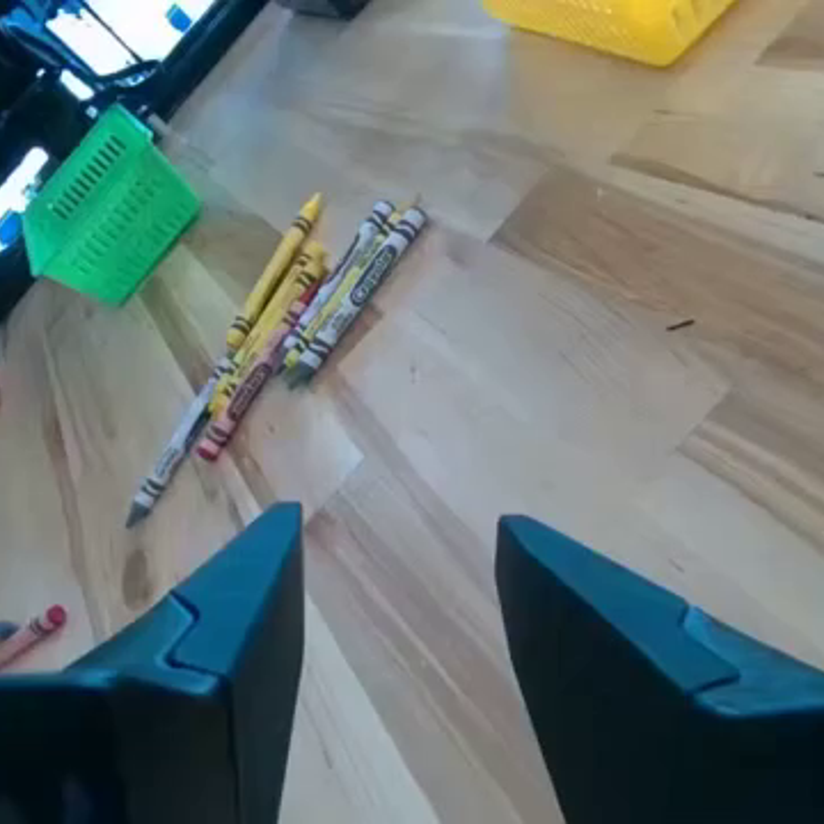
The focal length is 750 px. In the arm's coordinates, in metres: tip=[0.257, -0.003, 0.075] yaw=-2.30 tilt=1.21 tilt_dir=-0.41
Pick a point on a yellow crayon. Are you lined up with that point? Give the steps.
Yellow crayon: pixel (294, 239)
Where the gripper would land, going straight down: (662, 708)
Offset right in the picture ≈ -0.108 m
Offset up in the picture ≈ 0.252 m
Picture right, in the arm's axes = (cos(yaw), sin(yaw)) = (cos(-2.30), sin(-2.30)) = (-0.666, -0.746)
Picture up, in the arm's axes = (-sin(yaw), cos(yaw)) = (0.746, -0.666)
Move = offset right × picture right + offset up × picture up = -0.108 × (-0.666, -0.746) + 0.252 × (0.746, -0.666) = (0.260, -0.087) m
Goal = tip + move = (0.257, -0.003) + (0.260, -0.087) = (0.517, -0.090) m
Length of the move = √(0.260² + (-0.087)²) = 0.274 m
Lined up (within 0.02 m)? 0.274 ≥ 0.02, so no
